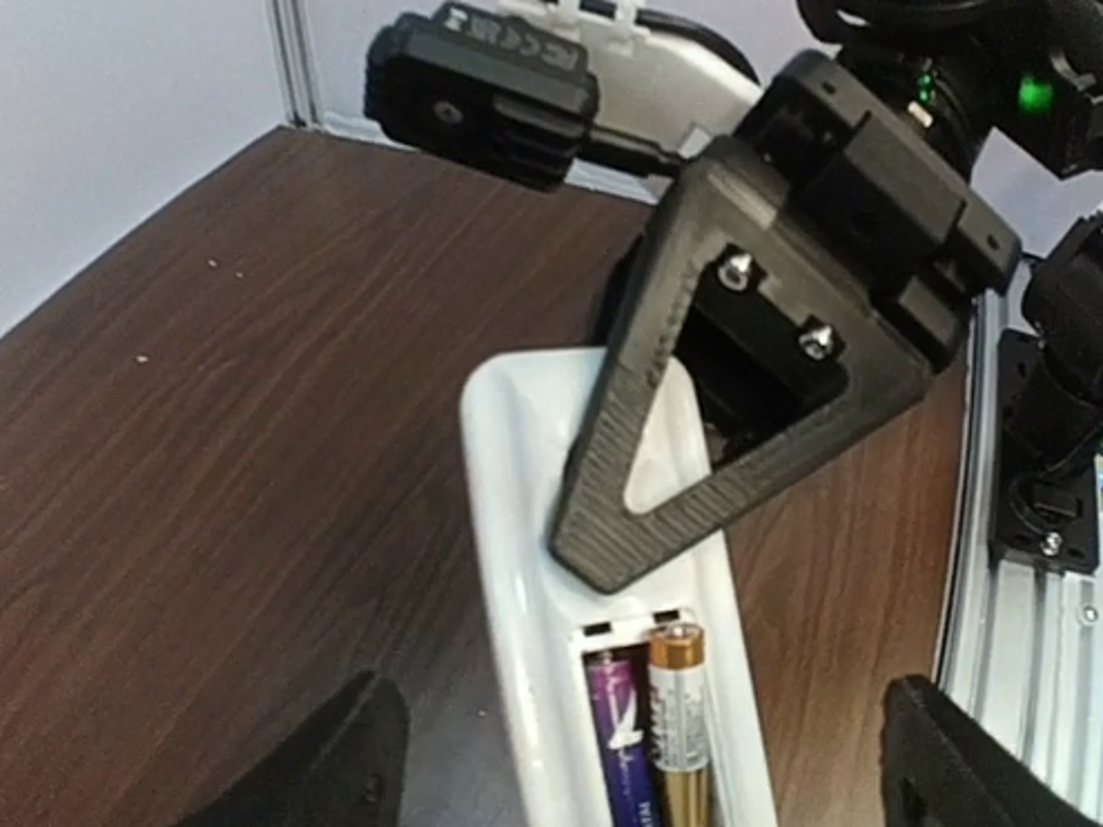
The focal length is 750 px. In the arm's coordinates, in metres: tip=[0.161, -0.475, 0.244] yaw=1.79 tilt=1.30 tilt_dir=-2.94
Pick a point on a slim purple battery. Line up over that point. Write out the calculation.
Slim purple battery: pixel (611, 680)
Going straight down, the gripper lands at: (633, 794)
Gap right in the picture: about -0.004 m
Gap up in the picture: about 0.019 m
Picture right, in the arm's axes = (cos(yaw), sin(yaw)) = (cos(1.79), sin(1.79)) = (-0.217, 0.976)
Picture up, in the arm's axes = (-sin(yaw), cos(yaw)) = (-0.976, -0.217)
Move = gap right * picture right + gap up * picture up = -0.004 * (-0.217, 0.976) + 0.019 * (-0.976, -0.217) = (-0.018, -0.008) m
New position = tip + move = (0.161, -0.475) + (-0.018, -0.008) = (0.143, -0.483) m
Distance to move = sqrt((-0.018)^2 + (-0.008)^2) = 0.01970 m
Lined up before the move (within 0.02 m)? 0.01970 < 0.02, so yes
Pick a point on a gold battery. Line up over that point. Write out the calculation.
Gold battery: pixel (676, 647)
Going straight down, the gripper lands at: (633, 794)
Gap right in the picture: about 0.007 m
Gap up in the picture: about 0.022 m
Picture right, in the arm's axes = (cos(yaw), sin(yaw)) = (cos(1.79), sin(1.79)) = (-0.217, 0.976)
Picture up, in the arm's axes = (-sin(yaw), cos(yaw)) = (-0.976, -0.217)
Move = gap right * picture right + gap up * picture up = 0.007 * (-0.217, 0.976) + 0.022 * (-0.976, -0.217) = (-0.023, 0.002) m
New position = tip + move = (0.161, -0.475) + (-0.023, 0.002) = (0.138, -0.473) m
Distance to move = sqrt((-0.023)^2 + 0.002^2) = 0.023 m
Lined up before the move (within 0.02 m)? 0.023 >= 0.02, so no
